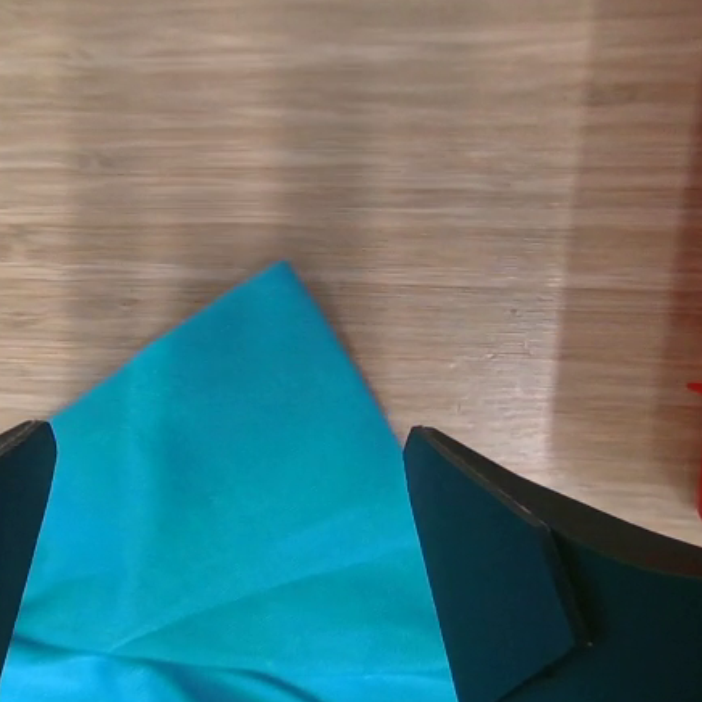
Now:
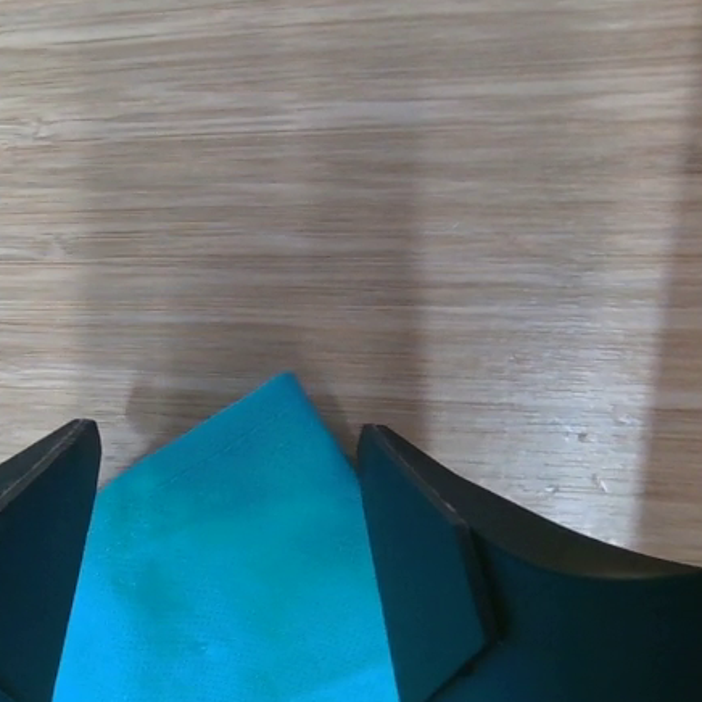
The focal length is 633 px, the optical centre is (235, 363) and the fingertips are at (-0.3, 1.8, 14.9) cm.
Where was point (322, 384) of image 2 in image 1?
[313, 272]
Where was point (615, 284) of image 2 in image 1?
[539, 190]
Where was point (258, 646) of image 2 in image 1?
[257, 495]
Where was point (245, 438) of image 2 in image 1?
[248, 317]
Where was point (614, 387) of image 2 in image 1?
[538, 271]
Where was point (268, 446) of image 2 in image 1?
[267, 323]
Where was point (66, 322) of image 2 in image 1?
[99, 224]
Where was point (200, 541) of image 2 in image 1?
[208, 406]
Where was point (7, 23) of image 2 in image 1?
out of view
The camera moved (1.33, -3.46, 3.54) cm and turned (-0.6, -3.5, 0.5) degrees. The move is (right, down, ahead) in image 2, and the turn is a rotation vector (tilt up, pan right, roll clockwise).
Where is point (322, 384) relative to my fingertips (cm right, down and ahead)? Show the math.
Match in image 1: (313, 272)
Lens distortion: small
Without the rotation = (313, 272) rotated by (0.6, 3.5, -0.5) degrees = (352, 263)
Parallax in y = 263 - 384 = -121 px
Pixels from centre = 263 - 363 = -100 px
Depth = (focal length * move down - pixels from centre * move ahead) / parallax = (633 * (-3.46) - (-100) * 3.54) / (-121) = (-2190.18 - (-354)) / (-121) = -1836.18 / (-121) = 15.2 cm
Right of the camera = (x - centre x) * depth / focal length = (322 - 235) * 15.2 / 633 = 2.1 cm
Down from the camera = (y - centre y) * depth / focal length = (384 - 363) * 15.2 / 633 = 0.5 cm
Offset = (right, down, depth) - fingertips = (2.1, 0.5, 15.2) - (-0.3, 1.8, 14.9) = (2.4, -1.3, 0.3) cm
Would closing now pinch that exact spot? maybe
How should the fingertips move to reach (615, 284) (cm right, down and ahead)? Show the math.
Match in image 1: (539, 190)
Lens distortion: small
Without the rotation = (539, 190) rotated by (0.6, 3.5, -0.5) degrees = (587, 174)
Parallax in y = 174 - 284 = -110 px
Pixels from centre = 174 - 363 = -189 px
Depth = (focal length * move down - pixels from centre * move ahead) / parallax = (633 * (-3.46) - (-189) * 3.54) / (-110) = (-2190.18 - (-669.06)) / (-110) = -1521.12 / (-110) = 13.8 cm
Right of the camera = (x - centre x) * depth / focal length = (615 - 235) * 13.8 / 633 = 8.3 cm
Down from the camera = (y - centre y) * depth / focal length = (284 - 363) * 13.8 / 633 = -1.7 cm
Offset = (right, down, depth) - fingertips = (8.3, -1.7, 13.8) - (-0.3, 1.8, 14.9) = (8.6, -3.5, -1.1) cm
Would closing now pinch that exact spot? no
